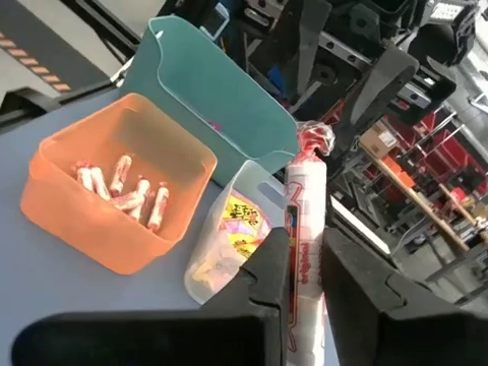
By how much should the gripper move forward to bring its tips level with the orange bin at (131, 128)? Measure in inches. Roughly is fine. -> 12 in
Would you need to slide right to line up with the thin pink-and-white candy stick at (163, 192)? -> no
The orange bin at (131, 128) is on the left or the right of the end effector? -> left
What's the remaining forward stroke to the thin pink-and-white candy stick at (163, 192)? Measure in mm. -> 260 mm
